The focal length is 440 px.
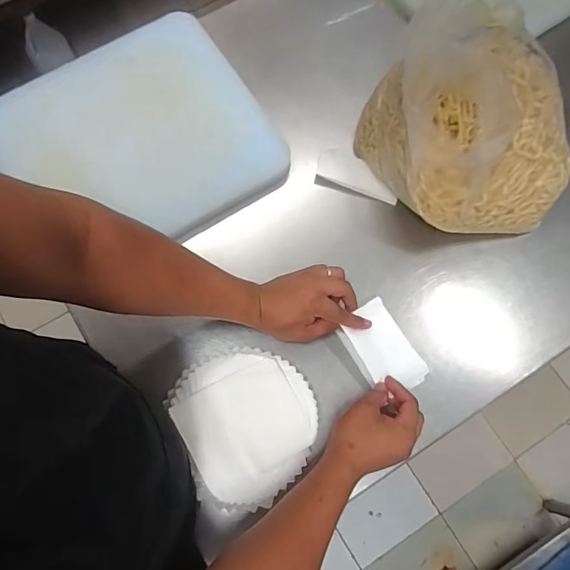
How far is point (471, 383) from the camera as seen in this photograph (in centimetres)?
61.1

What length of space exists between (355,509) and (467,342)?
919 mm

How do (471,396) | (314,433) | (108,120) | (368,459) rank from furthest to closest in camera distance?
1. (108,120)
2. (471,396)
3. (314,433)
4. (368,459)

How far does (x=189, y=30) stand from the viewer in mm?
733

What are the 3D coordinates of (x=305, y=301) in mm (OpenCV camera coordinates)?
(26, 24, 551)

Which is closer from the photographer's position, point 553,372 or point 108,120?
point 108,120

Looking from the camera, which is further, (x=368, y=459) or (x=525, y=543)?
(x=525, y=543)

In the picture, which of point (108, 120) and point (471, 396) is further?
point (108, 120)

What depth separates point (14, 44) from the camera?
1541mm

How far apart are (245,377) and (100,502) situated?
299 millimetres

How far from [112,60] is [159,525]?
692mm

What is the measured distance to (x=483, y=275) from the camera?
0.657 metres

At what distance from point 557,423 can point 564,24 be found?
1140 mm

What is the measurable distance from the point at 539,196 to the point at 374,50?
375 mm

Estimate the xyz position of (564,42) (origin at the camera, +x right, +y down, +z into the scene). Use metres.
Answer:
(0.473, -0.404, 0.776)

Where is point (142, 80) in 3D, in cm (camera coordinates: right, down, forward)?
(-22.8, -32.3, 72.9)

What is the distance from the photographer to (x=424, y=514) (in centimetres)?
129.8

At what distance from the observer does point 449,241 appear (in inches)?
26.63

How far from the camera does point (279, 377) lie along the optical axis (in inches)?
22.40

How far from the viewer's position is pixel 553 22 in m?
0.804

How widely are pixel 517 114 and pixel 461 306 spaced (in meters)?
0.264

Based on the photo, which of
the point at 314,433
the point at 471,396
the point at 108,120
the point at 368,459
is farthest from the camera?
the point at 108,120

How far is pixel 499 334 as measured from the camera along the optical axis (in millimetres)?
633
